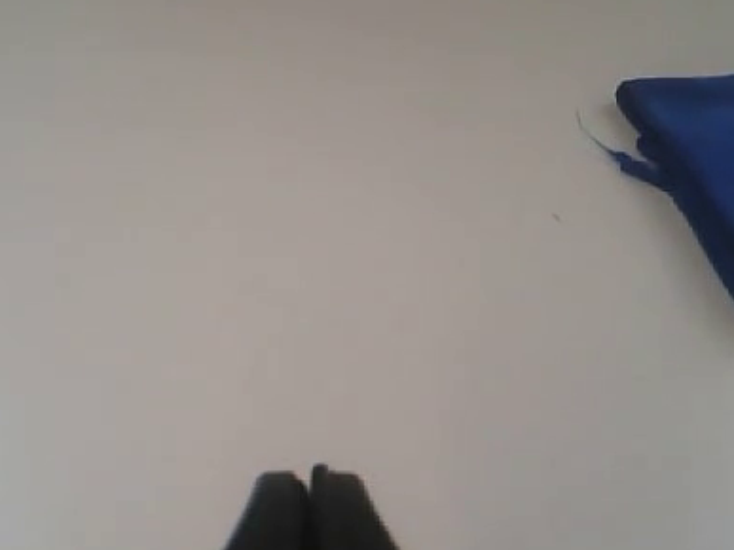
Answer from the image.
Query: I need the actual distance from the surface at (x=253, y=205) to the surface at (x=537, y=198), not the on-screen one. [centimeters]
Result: 13.2 centimeters
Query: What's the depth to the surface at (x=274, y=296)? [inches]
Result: 14.9 inches
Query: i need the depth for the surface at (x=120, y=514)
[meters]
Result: 0.290 meters
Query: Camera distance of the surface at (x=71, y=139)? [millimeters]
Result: 466 millimeters
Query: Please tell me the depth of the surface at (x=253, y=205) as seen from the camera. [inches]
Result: 16.8 inches
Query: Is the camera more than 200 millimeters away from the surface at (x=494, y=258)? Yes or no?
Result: yes
